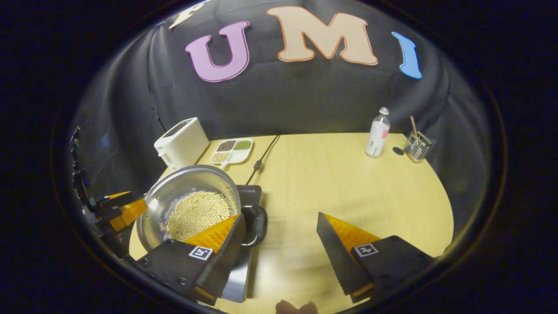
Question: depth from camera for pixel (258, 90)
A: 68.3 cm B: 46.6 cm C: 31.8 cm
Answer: B

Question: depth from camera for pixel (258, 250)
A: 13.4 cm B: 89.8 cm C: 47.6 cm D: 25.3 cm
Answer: D

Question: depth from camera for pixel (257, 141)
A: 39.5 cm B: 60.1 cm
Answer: B

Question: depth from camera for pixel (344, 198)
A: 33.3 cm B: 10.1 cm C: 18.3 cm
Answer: A

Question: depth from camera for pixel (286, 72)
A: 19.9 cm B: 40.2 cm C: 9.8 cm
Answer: B

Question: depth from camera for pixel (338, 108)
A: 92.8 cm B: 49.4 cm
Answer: B

